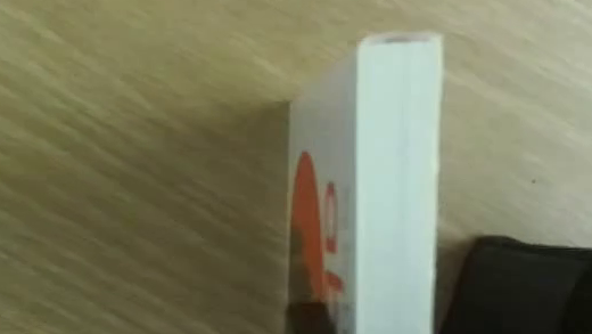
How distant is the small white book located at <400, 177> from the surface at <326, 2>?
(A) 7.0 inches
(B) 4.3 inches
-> (B)
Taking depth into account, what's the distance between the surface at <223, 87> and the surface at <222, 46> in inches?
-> 0.4 inches.
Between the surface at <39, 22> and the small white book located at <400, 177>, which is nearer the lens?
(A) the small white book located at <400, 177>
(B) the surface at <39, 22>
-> (A)
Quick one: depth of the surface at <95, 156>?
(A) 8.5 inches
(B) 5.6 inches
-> (A)
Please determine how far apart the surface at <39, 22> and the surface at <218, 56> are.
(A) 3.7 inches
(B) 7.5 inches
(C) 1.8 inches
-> (C)
